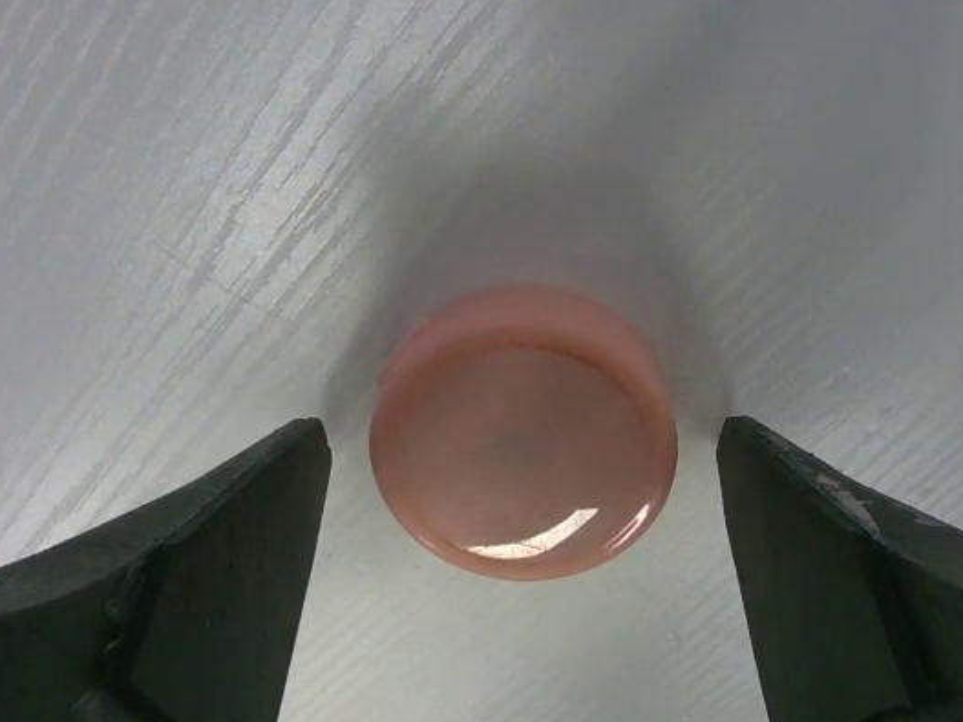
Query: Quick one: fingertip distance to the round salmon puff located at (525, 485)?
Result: 13 millimetres
